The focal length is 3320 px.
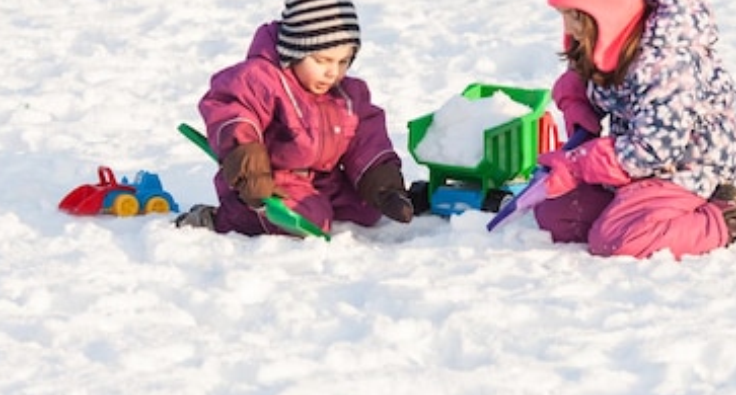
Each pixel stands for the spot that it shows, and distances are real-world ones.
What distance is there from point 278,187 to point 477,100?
79 cm

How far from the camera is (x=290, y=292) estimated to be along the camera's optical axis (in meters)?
8.87

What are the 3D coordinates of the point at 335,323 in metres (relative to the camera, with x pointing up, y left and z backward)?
(-0.32, 0.08, -8.38)

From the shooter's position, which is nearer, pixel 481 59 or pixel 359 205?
pixel 359 205

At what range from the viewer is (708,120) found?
31.7 feet

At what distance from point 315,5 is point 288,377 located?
87.3 inches

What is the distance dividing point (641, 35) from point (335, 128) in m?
1.09

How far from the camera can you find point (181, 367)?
7872 mm

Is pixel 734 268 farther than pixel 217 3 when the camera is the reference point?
No

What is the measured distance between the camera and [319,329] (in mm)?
8302

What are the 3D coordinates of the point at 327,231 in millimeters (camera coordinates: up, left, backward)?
(-103, 122, -9982)

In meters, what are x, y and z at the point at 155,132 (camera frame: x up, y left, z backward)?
(0.25, 0.83, -12.96)

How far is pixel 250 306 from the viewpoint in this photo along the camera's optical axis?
873cm

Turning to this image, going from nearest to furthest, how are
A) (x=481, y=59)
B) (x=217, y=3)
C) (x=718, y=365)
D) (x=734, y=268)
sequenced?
(x=718, y=365), (x=734, y=268), (x=481, y=59), (x=217, y=3)

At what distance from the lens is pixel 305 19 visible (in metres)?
9.70

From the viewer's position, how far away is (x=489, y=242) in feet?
32.0

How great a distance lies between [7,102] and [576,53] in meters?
4.55

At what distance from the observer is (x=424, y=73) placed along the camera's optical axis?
14.7 metres

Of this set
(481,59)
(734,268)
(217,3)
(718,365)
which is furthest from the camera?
(217,3)

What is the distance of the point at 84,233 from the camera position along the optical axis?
392 inches

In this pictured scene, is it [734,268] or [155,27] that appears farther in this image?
[155,27]

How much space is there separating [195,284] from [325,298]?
1.56ft

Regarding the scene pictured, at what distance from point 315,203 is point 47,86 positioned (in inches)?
173
